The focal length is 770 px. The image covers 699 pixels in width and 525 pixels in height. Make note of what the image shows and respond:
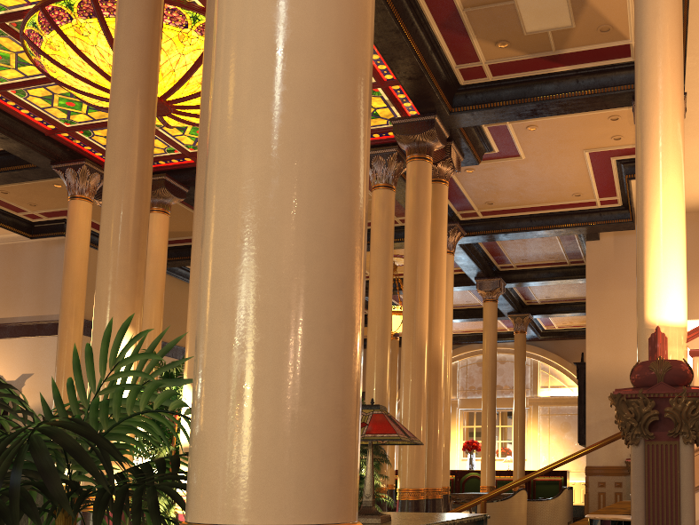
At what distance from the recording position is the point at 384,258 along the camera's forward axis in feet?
37.8

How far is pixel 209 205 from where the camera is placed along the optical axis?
5.46 ft

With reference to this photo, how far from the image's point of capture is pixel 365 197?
172cm

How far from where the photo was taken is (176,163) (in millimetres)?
13573

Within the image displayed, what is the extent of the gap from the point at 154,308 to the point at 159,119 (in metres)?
3.45

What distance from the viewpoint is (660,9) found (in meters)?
5.85

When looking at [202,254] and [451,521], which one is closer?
[202,254]

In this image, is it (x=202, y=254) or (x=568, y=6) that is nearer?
(x=202, y=254)

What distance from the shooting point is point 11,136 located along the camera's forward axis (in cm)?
1230

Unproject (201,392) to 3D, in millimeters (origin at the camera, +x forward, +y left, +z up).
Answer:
(1552, 288, -257)

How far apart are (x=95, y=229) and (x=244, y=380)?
16574 millimetres

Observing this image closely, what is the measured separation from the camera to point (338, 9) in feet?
5.68

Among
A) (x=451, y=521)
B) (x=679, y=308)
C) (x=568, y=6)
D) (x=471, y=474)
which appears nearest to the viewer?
(x=451, y=521)

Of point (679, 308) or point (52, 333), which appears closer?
point (679, 308)

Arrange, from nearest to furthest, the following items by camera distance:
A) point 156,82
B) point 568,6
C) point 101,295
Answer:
point 101,295 → point 156,82 → point 568,6

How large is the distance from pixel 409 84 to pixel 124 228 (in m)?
4.95

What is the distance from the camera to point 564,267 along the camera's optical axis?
1835 centimetres

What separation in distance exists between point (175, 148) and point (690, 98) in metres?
7.79

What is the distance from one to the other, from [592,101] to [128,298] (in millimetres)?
6689

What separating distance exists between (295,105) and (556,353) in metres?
25.8

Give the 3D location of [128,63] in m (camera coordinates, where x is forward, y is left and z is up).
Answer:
(6.57, 1.71, 1.50)

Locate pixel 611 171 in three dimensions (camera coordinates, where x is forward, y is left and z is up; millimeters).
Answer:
(12983, -4386, 1530)

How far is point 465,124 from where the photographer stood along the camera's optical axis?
10987mm
